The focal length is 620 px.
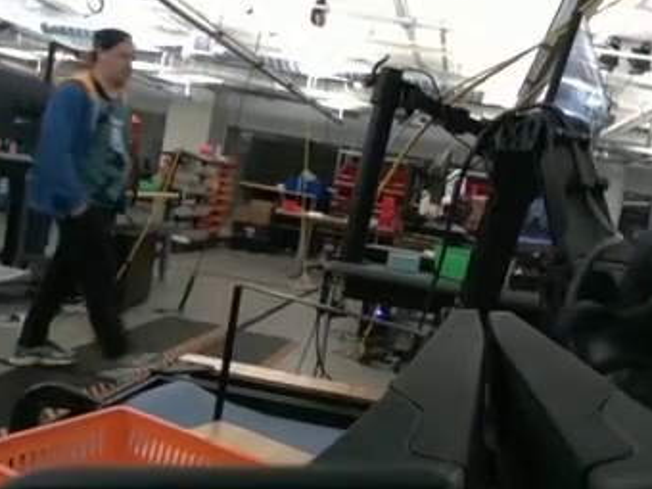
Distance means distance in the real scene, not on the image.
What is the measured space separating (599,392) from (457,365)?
0.018 meters

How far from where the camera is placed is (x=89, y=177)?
3.029 m

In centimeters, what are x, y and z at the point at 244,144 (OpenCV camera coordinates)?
(-65.6, -83.8, 536.0)

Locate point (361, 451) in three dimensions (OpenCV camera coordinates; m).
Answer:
(0.004, 0.020, 0.060)

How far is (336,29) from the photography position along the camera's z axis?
497.0 centimetres

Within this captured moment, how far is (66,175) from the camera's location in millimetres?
2978

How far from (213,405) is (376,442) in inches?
32.50

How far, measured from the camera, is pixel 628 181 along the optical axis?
4641 millimetres

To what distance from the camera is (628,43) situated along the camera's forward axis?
4235mm

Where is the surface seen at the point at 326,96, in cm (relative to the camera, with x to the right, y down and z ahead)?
(2.4, -122.5, 518.4)

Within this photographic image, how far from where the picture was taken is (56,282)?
124.16 inches

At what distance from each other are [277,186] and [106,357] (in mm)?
2431

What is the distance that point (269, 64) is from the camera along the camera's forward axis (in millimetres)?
5207

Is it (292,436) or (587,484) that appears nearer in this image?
(587,484)

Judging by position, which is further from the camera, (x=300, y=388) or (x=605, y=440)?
(x=300, y=388)

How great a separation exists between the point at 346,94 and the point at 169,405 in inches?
180.84

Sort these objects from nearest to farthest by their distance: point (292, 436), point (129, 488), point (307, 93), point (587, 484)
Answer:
point (129, 488), point (587, 484), point (292, 436), point (307, 93)

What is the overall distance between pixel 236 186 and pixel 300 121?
2.500 ft

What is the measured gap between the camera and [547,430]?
67mm

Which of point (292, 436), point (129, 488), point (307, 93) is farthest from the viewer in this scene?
point (307, 93)

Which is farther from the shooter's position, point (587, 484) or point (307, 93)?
point (307, 93)

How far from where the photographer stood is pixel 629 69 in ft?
14.347

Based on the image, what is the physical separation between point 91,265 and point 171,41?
106.31 inches
